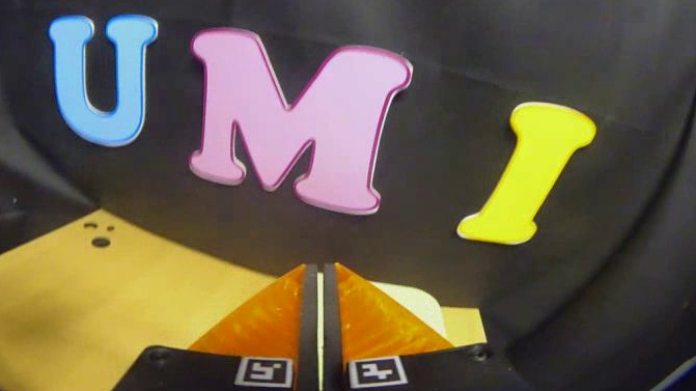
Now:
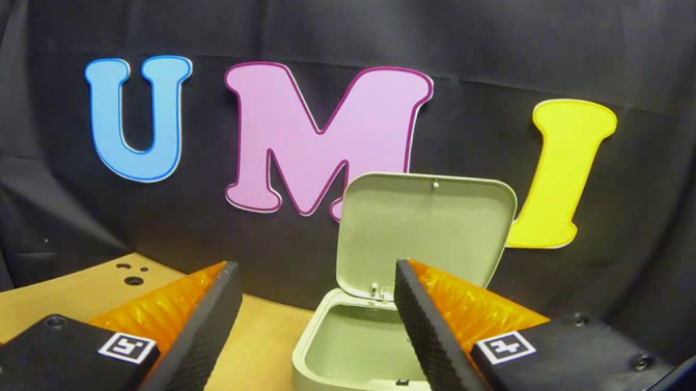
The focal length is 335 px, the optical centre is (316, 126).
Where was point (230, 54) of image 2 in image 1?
[198, 18]
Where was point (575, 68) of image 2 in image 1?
[563, 73]
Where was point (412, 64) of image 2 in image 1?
[392, 47]
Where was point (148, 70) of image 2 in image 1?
[113, 30]
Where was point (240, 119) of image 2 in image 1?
[205, 88]
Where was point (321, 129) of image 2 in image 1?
[289, 105]
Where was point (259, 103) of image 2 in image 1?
[227, 73]
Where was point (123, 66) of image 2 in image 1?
[88, 25]
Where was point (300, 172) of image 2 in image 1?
[265, 147]
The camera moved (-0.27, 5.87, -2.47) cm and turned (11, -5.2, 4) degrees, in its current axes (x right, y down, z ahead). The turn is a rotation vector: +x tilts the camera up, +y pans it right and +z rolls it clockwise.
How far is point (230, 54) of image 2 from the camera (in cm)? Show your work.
Same point in image 1: (198, 18)
Lens distortion: too large to triangulate
Depth by eye ≈ 55.9 cm
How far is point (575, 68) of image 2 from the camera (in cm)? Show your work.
Same point in image 1: (563, 73)
Lens distortion: too large to triangulate
Depth by eye ≈ 39.7 cm
